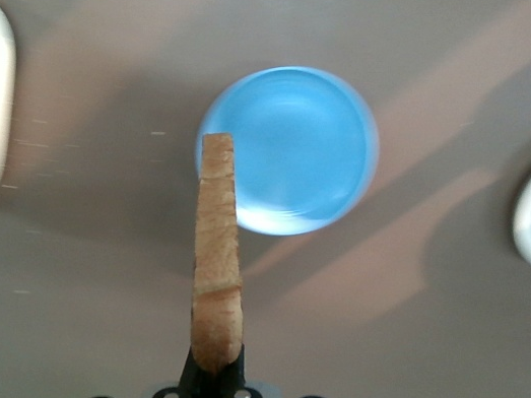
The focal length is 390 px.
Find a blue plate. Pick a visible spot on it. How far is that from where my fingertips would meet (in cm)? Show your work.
Where the fingertips would meet: pixel (216, 365), depth: about 16.4 cm
Blue plate: pixel (302, 126), depth: about 45.7 cm
Ahead = object depth - fingertip depth = 45.7 - 16.4 = 29.3 cm
Right of the fingertips: about 8.1 cm
Down from the fingertips: about -16.7 cm
Total distance = sqrt(ahead^2 + right^2 + down^2) = sqrt(29.3^2 + 8.1^2 + (-16.7)^2) = 34.7 cm
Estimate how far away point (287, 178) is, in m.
0.48
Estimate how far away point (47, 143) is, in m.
0.46
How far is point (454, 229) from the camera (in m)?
0.53
